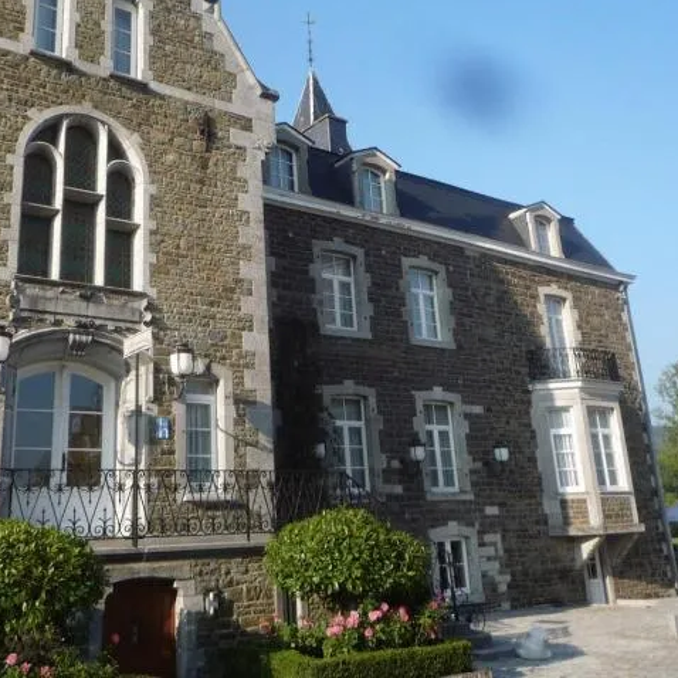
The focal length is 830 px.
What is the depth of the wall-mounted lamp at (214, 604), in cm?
1046.9
